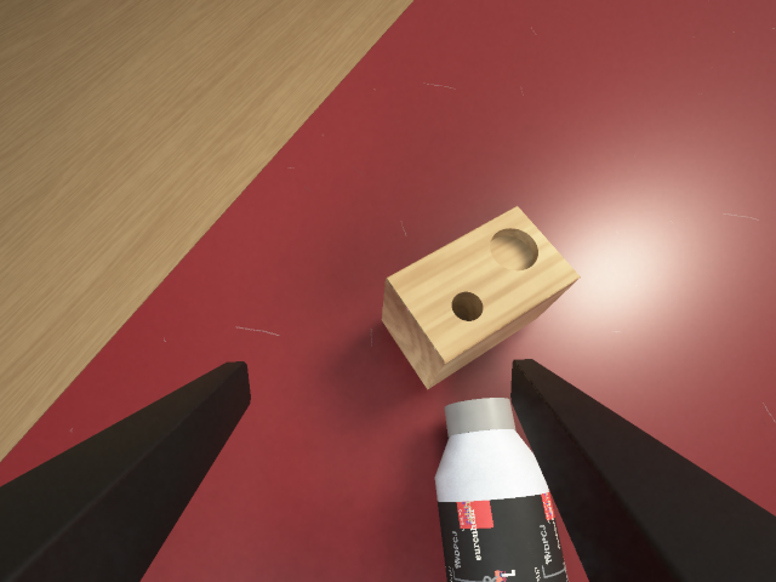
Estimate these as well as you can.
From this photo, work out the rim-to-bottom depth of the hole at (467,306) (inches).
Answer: 1
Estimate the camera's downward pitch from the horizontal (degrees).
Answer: 66
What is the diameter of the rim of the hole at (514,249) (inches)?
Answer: 1
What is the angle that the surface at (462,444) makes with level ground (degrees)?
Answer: 53
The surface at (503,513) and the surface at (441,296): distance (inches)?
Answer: 3
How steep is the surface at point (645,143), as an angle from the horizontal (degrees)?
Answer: 0
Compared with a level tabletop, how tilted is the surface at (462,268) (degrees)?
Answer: 0
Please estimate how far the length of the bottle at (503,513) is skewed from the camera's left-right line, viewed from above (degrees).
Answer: 85
